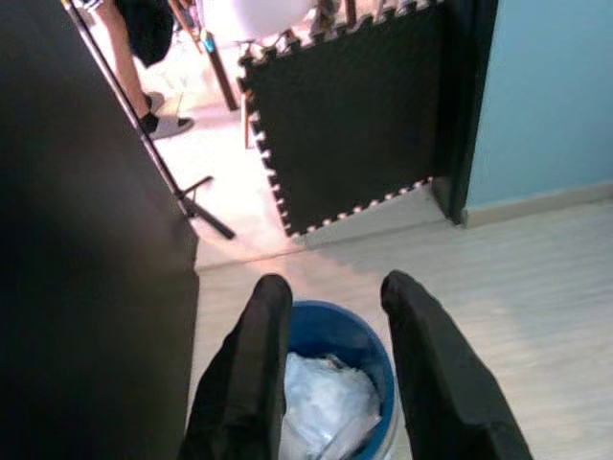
The surface at 292,246 — depth?
The camera is 45.4 inches from the surface at 292,246.

What's the camera's distance to the surface at 396,202?
Close to 47.3 inches.

Distance of the surface at 432,50 from the lens?
34.8 inches, roughly.

Please report the distance between the lens and the surface at 575,359.
Estimated at 32.0 inches.

From this vantage point, how far off is the surface at 358,319?
I'd say 25.6 inches.

